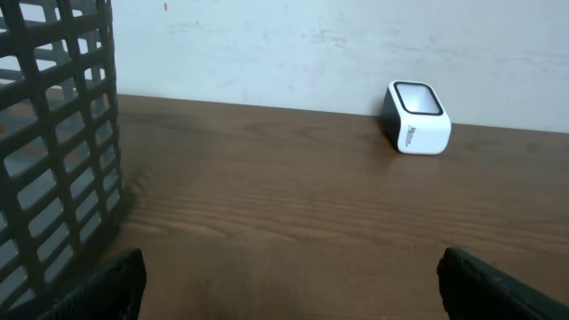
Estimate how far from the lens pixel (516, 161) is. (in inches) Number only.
20.7
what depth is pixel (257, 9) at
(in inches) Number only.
20.4
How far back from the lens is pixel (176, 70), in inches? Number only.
22.6
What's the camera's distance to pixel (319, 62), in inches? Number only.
22.5
